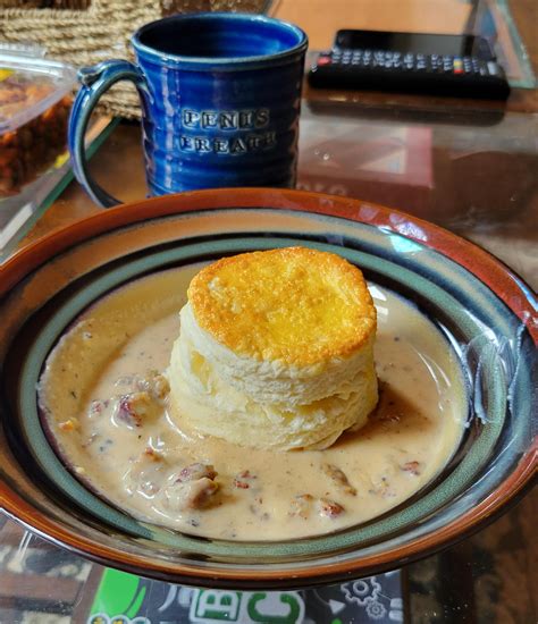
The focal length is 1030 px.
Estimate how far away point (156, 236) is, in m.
0.459
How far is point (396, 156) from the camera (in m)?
0.613
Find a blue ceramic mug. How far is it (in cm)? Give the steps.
Position in the image: (206, 102)
Opposite edges: (69, 136), (301, 77)
Size in pixels = √((301 - 69)² + (136 - 77)²) = 239 px
True size ≈ 11.3 cm
Depth = focal length × true size / size in pixels = 1030 × 11.3 / 239 = 48.7 cm
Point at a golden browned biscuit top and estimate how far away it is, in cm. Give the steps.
Position in the image: (284, 304)
Opposite edges: (188, 295), (375, 313)
Size in pixels = √((375 - 188)² + (313 - 295)²) = 188 px
True size ≈ 7.2 cm
Depth = focal length × true size / size in pixels = 1030 × 7.2 / 188 = 39.4 cm
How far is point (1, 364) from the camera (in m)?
0.393
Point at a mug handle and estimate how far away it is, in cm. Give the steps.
Position in the image: (84, 112)
Opposite edges: (85, 190), (108, 60)
Size in pixels = √((108 - 85)² + (190 - 60)²) = 132 px
True size ≈ 6.2 cm
Depth = focal length × true size / size in pixels = 1030 × 6.2 / 132 = 48.4 cm
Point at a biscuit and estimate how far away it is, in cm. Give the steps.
Position in the image: (275, 350)
Opposite edges: (173, 411), (368, 295)
Size in pixels = √((368 - 173)² + (411 - 295)²) = 227 px
True size ≈ 8.7 cm
Depth = focal length × true size / size in pixels = 1030 × 8.7 / 227 = 39.5 cm
